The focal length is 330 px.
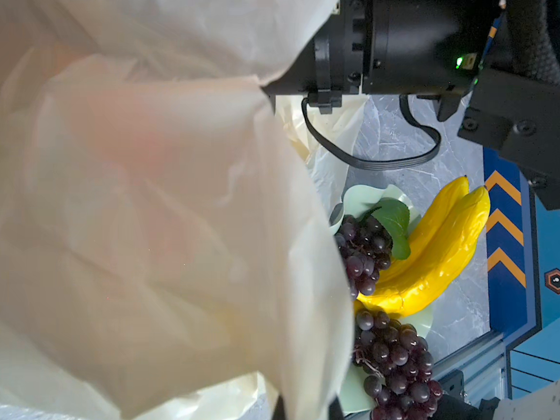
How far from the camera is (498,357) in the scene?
2.209 feet

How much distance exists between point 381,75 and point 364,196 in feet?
0.750

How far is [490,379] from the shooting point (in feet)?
2.169

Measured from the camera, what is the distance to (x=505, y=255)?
69.8 centimetres

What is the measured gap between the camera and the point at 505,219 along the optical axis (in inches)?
27.49

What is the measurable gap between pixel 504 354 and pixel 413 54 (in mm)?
789

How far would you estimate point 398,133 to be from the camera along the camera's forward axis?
487mm

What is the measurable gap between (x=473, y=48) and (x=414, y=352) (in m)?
0.320

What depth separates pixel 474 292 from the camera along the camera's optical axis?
63.5 cm

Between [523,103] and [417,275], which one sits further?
[417,275]

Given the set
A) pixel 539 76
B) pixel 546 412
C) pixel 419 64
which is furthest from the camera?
pixel 546 412

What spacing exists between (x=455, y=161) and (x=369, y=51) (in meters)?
0.555

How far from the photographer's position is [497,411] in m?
0.394

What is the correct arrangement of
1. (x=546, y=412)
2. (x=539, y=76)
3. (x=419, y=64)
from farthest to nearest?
(x=546, y=412), (x=419, y=64), (x=539, y=76)

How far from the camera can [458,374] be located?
1.896ft

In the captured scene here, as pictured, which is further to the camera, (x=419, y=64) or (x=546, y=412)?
(x=546, y=412)

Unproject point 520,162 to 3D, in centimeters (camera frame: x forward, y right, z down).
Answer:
(11.5, 9.2, -1.7)

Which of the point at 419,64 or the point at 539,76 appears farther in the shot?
the point at 419,64

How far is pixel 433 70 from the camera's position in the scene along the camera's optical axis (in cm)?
13.0

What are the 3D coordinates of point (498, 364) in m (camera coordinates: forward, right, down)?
(0.675, 0.464, 0.304)

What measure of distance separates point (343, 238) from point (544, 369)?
0.633m

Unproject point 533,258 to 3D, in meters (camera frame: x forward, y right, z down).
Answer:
(0.656, 0.539, 0.096)

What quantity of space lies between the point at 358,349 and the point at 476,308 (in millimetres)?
410
